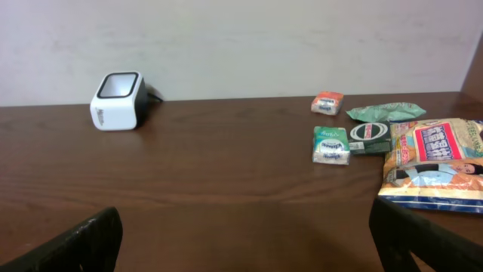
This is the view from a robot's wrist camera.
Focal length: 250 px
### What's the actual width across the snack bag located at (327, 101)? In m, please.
0.054

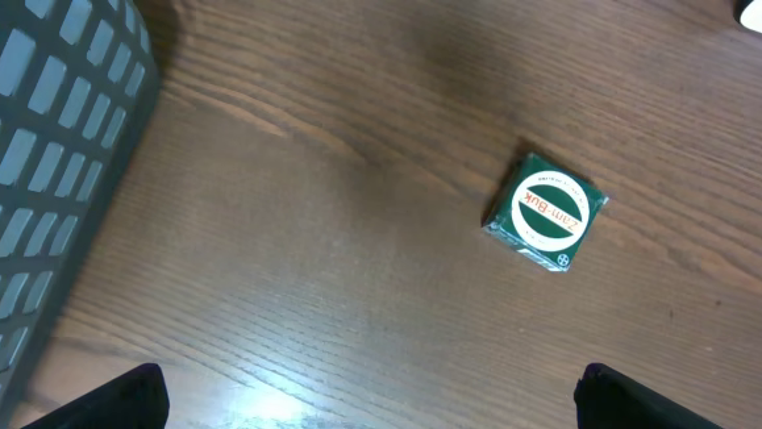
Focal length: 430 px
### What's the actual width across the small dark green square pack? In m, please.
0.063

